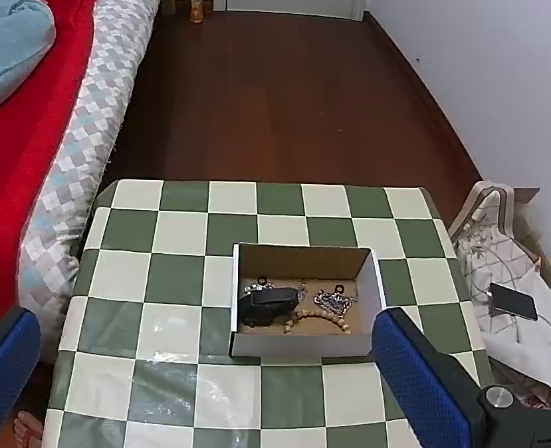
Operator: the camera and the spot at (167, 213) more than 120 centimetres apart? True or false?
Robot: False
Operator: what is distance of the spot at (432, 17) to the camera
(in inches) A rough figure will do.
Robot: 61
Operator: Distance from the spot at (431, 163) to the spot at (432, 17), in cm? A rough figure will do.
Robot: 68
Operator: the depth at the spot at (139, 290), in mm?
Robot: 505
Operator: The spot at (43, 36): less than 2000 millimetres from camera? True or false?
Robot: True
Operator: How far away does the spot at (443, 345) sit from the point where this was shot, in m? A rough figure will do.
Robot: 0.51
